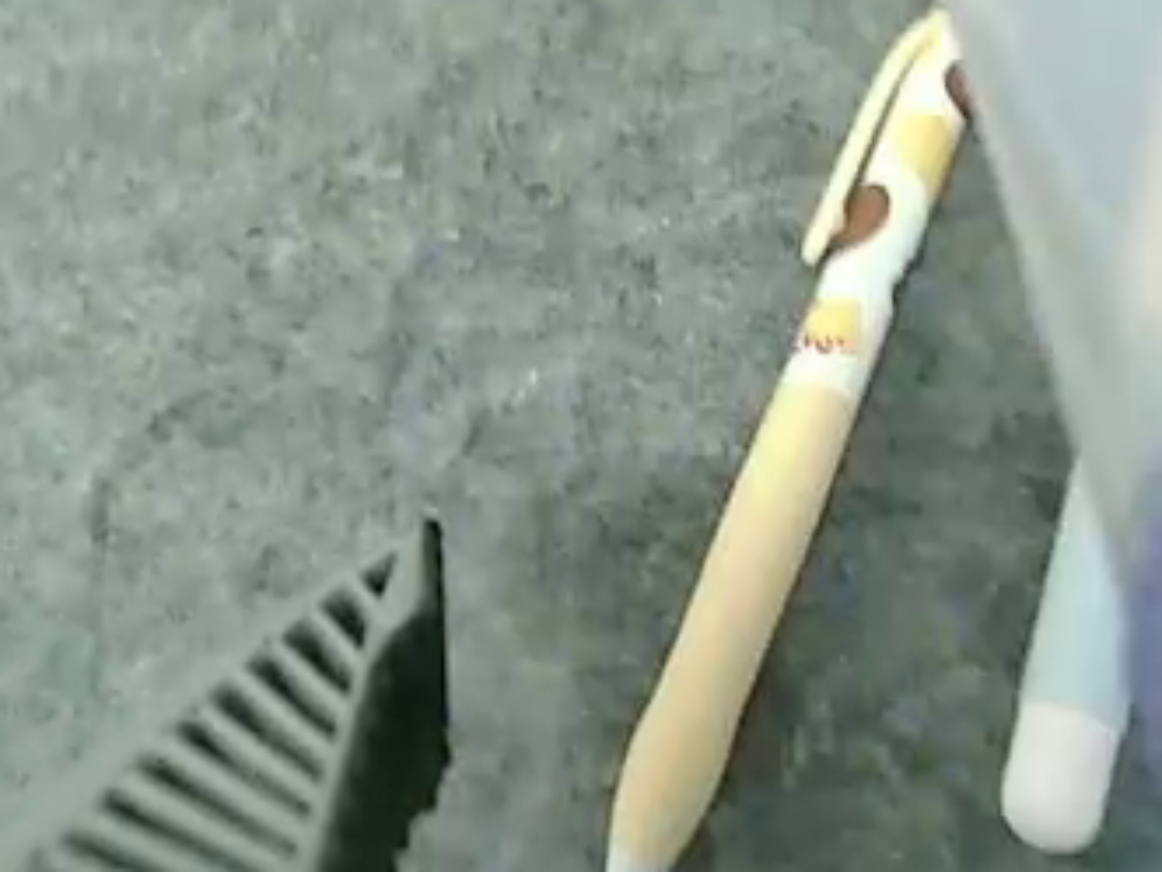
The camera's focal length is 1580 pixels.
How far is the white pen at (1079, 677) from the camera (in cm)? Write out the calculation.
Physical size ≈ 3.7 cm
Edges: (1044, 848), (1108, 539)
Size in pixels = sqrt((1108 - 1044)^2 + (848 - 539)^2) = 316 px
Distance = focal length * physical size / size in pixels = 1580 * 3.7 / 316 = 18.5 cm
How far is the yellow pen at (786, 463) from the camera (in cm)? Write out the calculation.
Physical size ≈ 1.2 cm
Edges: (748, 449), (833, 481)
Size in pixels = sqrt((833 - 748)^2 + (481 - 449)^2) = 91 px
Distance = focal length * physical size / size in pixels = 1580 * 1.2 / 91 = 20.8 cm
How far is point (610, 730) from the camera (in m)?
0.195
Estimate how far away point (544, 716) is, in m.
0.197
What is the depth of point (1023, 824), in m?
0.182
